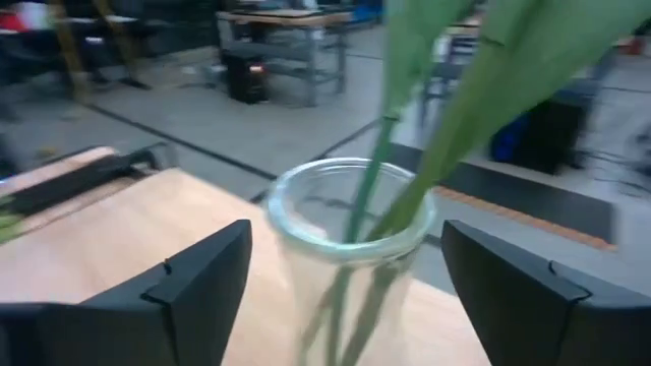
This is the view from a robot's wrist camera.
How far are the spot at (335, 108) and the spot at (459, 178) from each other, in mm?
Roughly 1523 mm in a straight line.
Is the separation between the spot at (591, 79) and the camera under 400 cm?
Yes.
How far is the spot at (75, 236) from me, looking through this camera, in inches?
It's 11.5 in away.
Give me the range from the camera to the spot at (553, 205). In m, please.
Somewhere near 1.931 m.
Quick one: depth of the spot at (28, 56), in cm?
Maybe 316.8 cm.
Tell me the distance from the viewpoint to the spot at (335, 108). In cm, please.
The camera is 329.4 cm from the spot at (335, 108).
